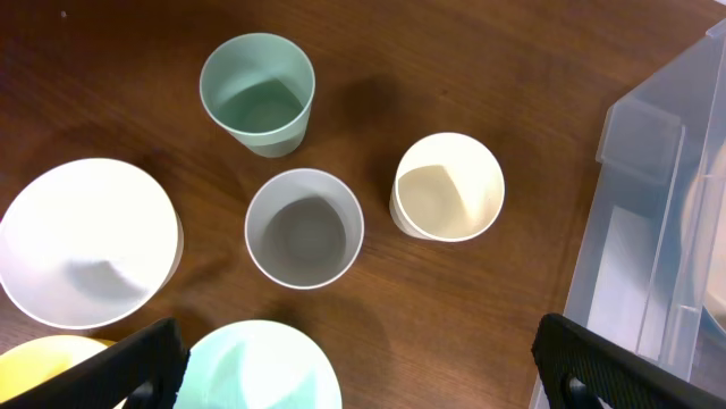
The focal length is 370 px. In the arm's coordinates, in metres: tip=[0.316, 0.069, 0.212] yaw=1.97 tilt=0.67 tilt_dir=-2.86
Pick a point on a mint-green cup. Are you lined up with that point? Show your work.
Mint-green cup: at (258, 74)
Spot straight below the gripper: (337, 299)
Error right in the image ≈ -0.070 m
Error up in the image ≈ 0.177 m
Image right, in the arm's axes = (cos(yaw), sin(yaw)) = (cos(1.97), sin(1.97)) = (-0.389, 0.921)
Image up, in the arm's axes = (-sin(yaw), cos(yaw)) = (-0.921, -0.389)
Move = error right · image right + error up · image up = -0.070 · (-0.389, 0.921) + 0.177 · (-0.921, -0.389) = (-0.136, -0.133) m
New position = tip + move = (0.316, 0.069) + (-0.136, -0.133) = (0.180, -0.064) m
Distance to move = √((-0.136)² + (-0.133)²) = 0.190 m
Lined up (within 0.02 m)? 0.190 ≥ 0.02, so no
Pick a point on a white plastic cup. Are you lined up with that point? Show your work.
White plastic cup: at (447, 197)
Spot straight below the gripper: (337, 299)
Error right in the image ≈ 0.095 m
Error up in the image ≈ 0.090 m
Image right, in the arm's axes = (cos(yaw), sin(yaw)) = (cos(1.97), sin(1.97)) = (-0.389, 0.921)
Image up, in the arm's axes = (-sin(yaw), cos(yaw)) = (-0.921, -0.389)
Move = error right · image right + error up · image up = 0.095 · (-0.389, 0.921) + 0.090 · (-0.921, -0.389) = (-0.120, 0.052) m
New position = tip + move = (0.316, 0.069) + (-0.120, 0.052) = (0.196, 0.121) m
Distance to move = √((-0.120)² + 0.052²) = 0.131 m
Lined up (within 0.02 m)? 0.131 ≥ 0.02, so no
